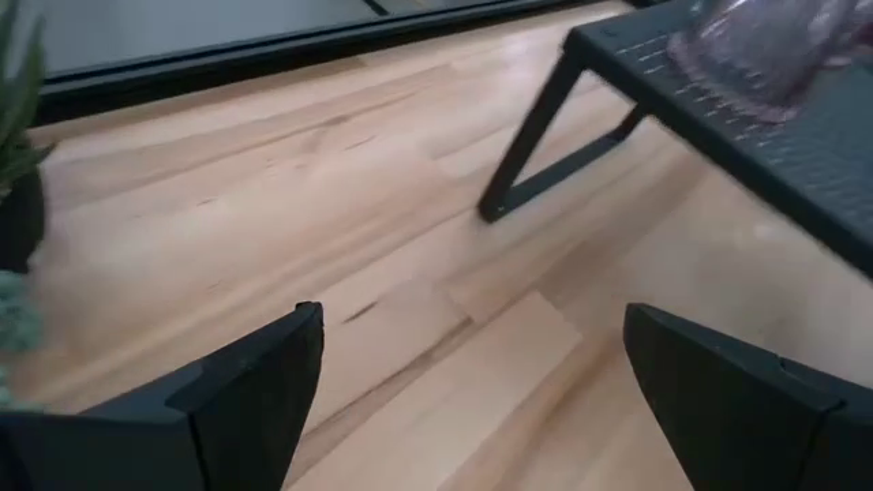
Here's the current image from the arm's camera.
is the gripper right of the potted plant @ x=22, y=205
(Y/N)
Y
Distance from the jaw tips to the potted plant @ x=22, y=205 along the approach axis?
Still 7.2 cm.
